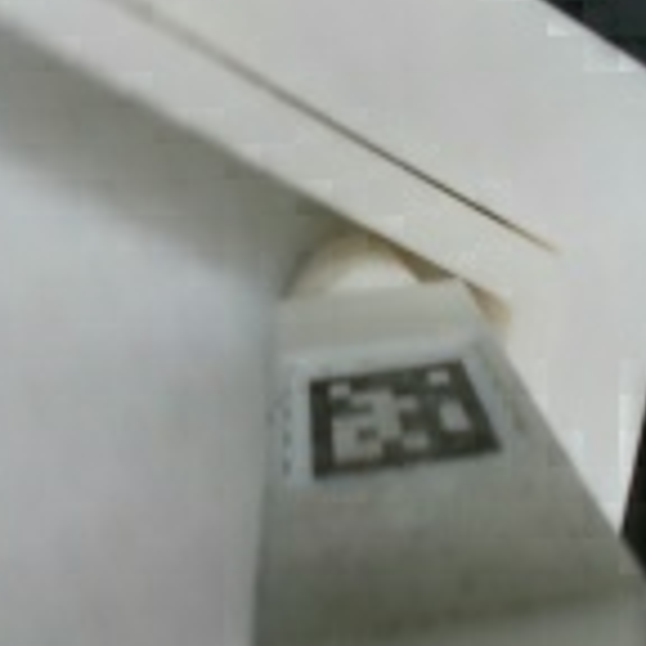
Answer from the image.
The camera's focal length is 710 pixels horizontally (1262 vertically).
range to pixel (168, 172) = 13.1cm
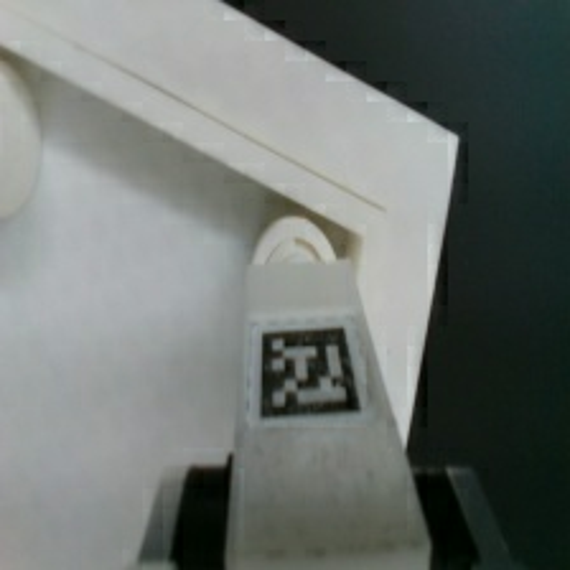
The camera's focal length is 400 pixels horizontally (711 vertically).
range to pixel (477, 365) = 16.8cm
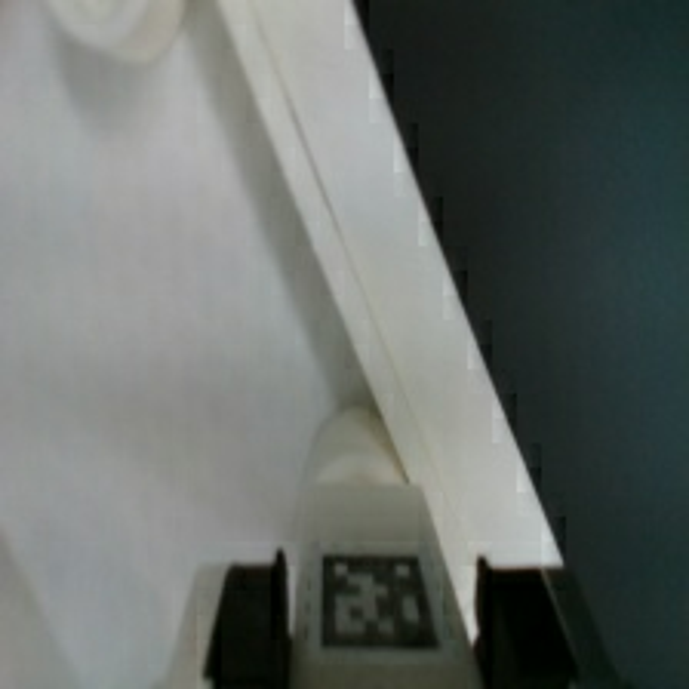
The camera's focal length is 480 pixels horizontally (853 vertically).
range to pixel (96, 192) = 14.9cm
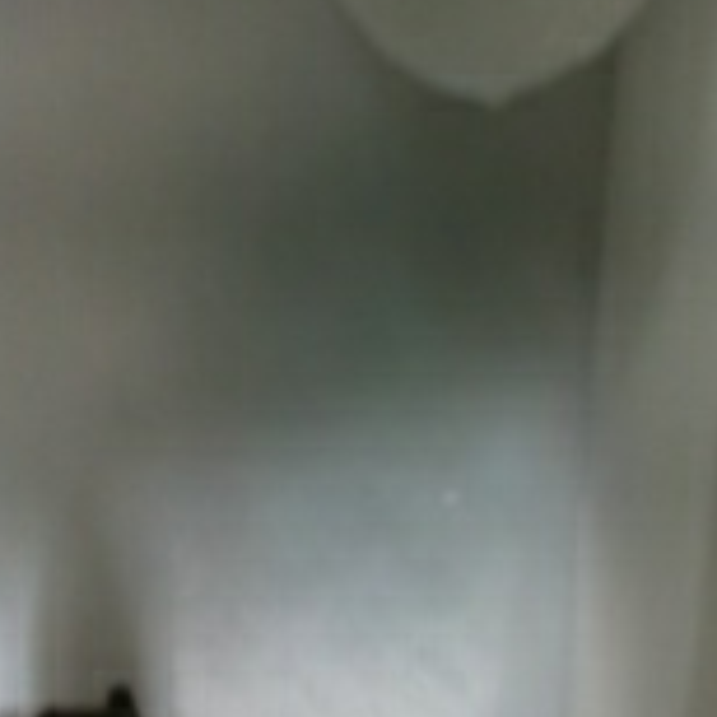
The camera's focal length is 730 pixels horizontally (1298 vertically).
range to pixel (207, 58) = 8.0cm
